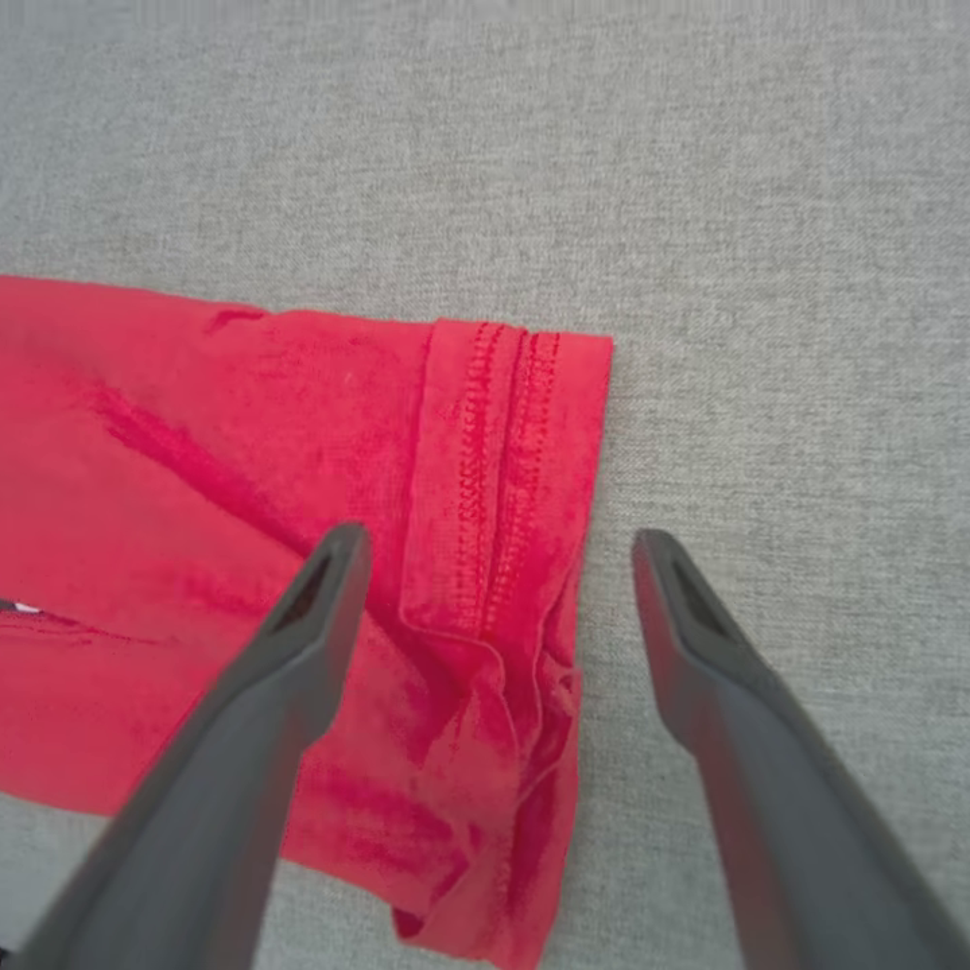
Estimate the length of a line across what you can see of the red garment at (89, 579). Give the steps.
Physical span: about 14.7 cm
Edge pixels: (68, 807), (118, 288)
Apparent span = sqrt((118 - 68)^2 + (807 - 288)^2) = 521 px
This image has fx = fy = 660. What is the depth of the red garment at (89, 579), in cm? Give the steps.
Distance = focal length * physical span / apparent span = 660 * 14.7 / 521 = 18.6 cm
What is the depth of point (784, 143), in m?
0.152
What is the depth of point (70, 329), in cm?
18.8
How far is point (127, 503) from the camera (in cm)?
17.8
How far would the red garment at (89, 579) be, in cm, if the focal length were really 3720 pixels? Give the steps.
Distance = focal length * physical span / apparent span = 3720 * 14.7 / 521 = 105.0 cm
